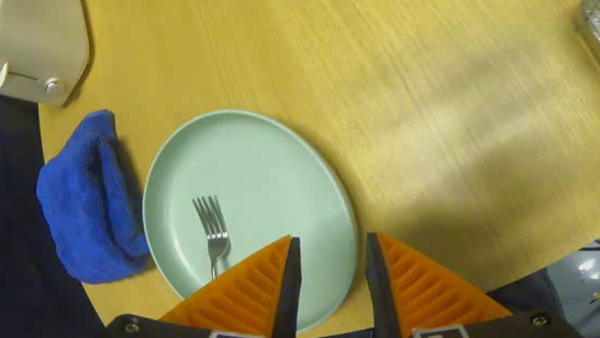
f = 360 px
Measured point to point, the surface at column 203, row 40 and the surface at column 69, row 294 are 51.9 centimetres apart.
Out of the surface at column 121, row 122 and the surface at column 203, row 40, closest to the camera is the surface at column 203, row 40.
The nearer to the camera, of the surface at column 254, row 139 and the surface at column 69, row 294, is the surface at column 254, row 139.
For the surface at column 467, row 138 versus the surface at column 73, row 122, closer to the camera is the surface at column 467, row 138.
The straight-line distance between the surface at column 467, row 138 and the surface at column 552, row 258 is 10.7 centimetres.
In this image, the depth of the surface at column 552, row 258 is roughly 17.9 centimetres.
